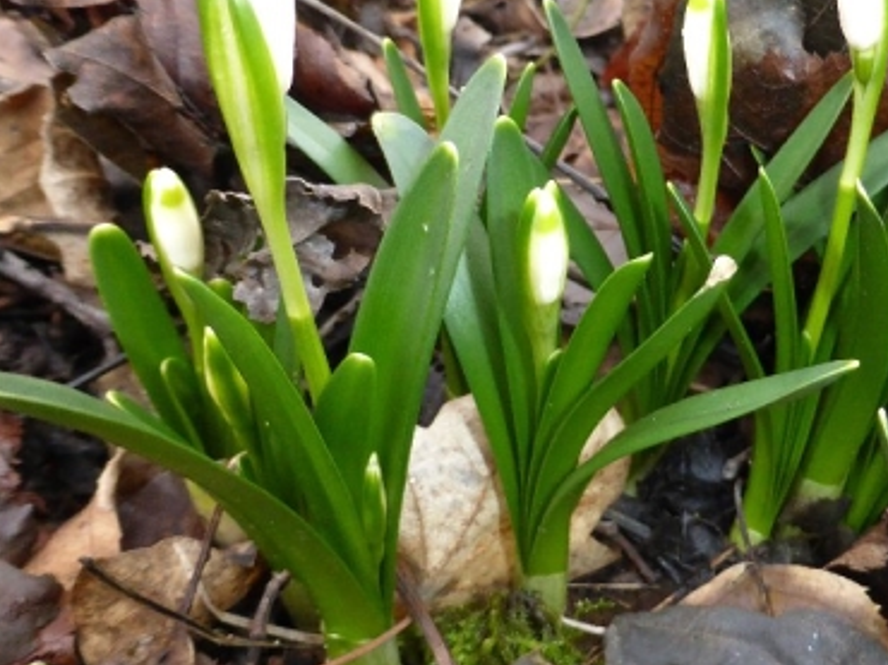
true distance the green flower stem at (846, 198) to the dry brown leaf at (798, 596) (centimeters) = 7.4
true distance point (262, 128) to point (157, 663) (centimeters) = 10.3
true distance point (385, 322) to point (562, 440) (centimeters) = 3.6
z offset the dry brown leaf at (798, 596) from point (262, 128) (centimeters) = 6.5
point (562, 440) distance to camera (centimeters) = 26.9
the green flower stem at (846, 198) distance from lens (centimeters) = 28.3
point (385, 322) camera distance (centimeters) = 25.6
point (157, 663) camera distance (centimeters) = 27.5
